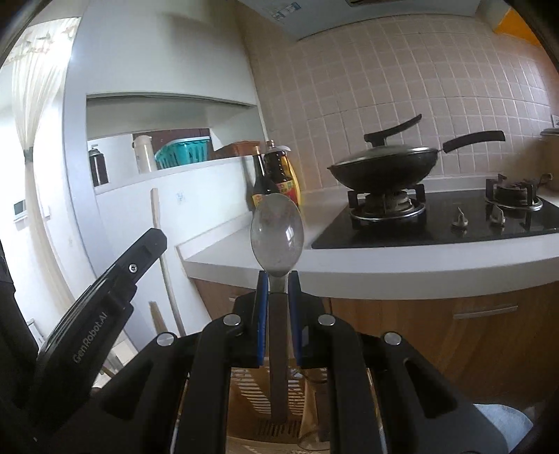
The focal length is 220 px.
Kindly provide the distance between the lidded wok at (384,163) and the spot at pixel (328,300). Use a full sentence.
In the real scene, the lidded wok at (384,163) and the spot at pixel (328,300) are separated by 29.8 cm, point to point.

Quick one: depth of the spot at pixel (132,332)? Use a full sentence.
The spot at pixel (132,332) is at a depth of 38.3 cm.

Point to a black gas hob, then give the depth in cm.
(454,223), 31.3 cm

Which is farther from the spot the photo was taken from, the spot at pixel (233,330) or the spot at pixel (179,225)? Use a full sentence.
Comparing the spot at pixel (179,225) and the spot at pixel (233,330), the more distant object is the spot at pixel (179,225).

